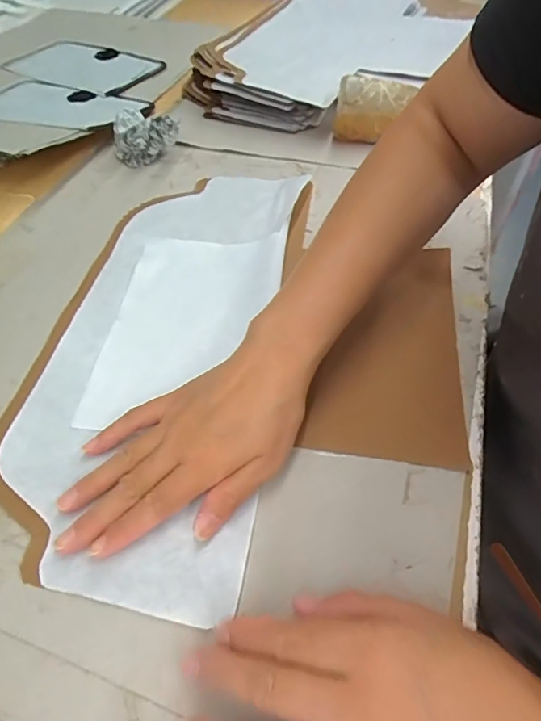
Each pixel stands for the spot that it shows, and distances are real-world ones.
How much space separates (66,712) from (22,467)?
0.460 ft

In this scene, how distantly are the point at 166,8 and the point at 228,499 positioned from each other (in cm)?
94.0

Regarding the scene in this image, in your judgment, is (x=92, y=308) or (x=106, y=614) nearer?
(x=106, y=614)

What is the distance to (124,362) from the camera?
36.8 centimetres

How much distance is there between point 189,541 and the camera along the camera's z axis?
0.287m

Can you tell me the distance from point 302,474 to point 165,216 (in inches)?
11.98

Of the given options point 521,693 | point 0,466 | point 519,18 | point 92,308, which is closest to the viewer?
point 521,693

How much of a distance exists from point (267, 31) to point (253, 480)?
2.155 feet

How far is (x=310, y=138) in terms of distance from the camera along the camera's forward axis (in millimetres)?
563

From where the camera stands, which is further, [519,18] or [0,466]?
[0,466]

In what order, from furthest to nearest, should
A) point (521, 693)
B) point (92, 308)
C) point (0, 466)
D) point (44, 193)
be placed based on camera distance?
point (44, 193), point (92, 308), point (0, 466), point (521, 693)

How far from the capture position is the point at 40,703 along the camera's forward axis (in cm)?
24.1

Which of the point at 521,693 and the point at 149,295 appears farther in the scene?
the point at 149,295

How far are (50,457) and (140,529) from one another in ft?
0.284

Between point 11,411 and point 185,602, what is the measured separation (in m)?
0.183

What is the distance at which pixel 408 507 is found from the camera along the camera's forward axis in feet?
0.977

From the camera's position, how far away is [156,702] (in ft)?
0.791

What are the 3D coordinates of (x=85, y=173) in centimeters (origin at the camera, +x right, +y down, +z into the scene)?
(-20.5, -20.8, 52.5)

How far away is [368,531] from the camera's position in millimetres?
291

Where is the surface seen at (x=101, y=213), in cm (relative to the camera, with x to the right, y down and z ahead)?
(-17.4, -15.1, 48.6)

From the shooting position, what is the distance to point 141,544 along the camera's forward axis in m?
0.286

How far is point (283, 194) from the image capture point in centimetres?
48.4

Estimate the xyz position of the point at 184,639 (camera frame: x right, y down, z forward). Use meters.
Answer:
(-0.045, 0.144, 0.255)
